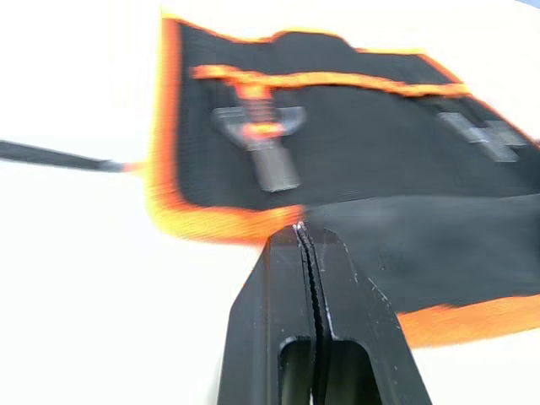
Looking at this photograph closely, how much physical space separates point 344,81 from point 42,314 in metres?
0.177

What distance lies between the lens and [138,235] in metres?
0.099

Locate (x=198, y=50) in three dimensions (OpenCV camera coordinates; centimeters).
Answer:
(-4.0, -8.4, 18.3)

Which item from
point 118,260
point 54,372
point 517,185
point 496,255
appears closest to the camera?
point 54,372

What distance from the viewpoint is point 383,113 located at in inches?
7.01

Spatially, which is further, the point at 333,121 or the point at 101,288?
the point at 333,121

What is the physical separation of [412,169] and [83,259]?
5.23 inches

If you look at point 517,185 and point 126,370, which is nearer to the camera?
point 126,370

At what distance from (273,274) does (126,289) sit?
44mm

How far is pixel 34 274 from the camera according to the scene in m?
0.086

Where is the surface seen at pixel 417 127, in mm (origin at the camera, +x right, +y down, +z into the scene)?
(78, -40, 177)

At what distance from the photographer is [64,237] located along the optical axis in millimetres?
95

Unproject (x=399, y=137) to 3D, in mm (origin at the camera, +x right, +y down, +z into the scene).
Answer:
(64, -32, 166)

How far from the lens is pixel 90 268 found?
0.090m

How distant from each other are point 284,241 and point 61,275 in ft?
0.196

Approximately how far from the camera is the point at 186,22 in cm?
20.8

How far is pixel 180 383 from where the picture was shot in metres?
0.073

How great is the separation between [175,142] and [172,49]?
8.4 cm

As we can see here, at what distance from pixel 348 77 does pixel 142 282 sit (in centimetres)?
16.5

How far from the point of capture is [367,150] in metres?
0.152

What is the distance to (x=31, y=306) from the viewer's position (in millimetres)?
80

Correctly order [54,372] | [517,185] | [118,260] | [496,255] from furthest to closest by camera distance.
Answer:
[517,185] > [496,255] > [118,260] > [54,372]

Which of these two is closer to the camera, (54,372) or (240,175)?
(54,372)
